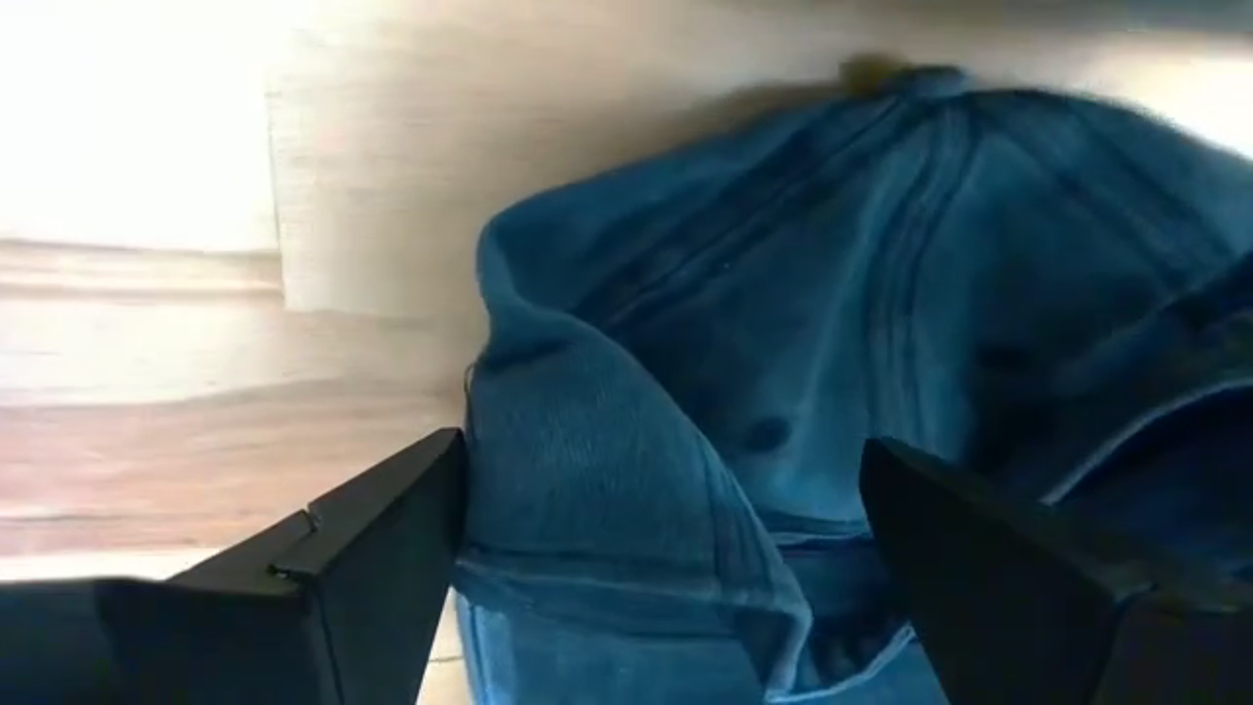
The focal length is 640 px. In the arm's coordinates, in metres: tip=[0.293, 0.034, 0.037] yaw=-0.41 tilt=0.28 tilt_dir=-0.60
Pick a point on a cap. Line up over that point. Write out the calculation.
Cap: pixel (647, 488)
Going straight down, the gripper lands at: (689, 469)
Offset right in the image ≈ -0.009 m
Offset up in the image ≈ 0.001 m
Image right, in the arm's axes = (cos(yaw), sin(yaw)) = (cos(-0.41), sin(-0.41)) = (0.917, -0.399)
Image up, in the arm's axes = (-sin(yaw), cos(yaw)) = (0.399, 0.917)
Move = offset right × image right + offset up × image up = -0.009 × (0.917, -0.399) + 0.001 × (0.399, 0.917) = (-0.008, 0.005) m
Goal = tip + move = (0.293, 0.034) + (-0.008, 0.005) = (0.285, 0.039) m
Length of the move = √((-0.008)² + 0.005²) = 0.009 m
Lined up already (within 0.02 m)? 0.009 < 0.02, so yes
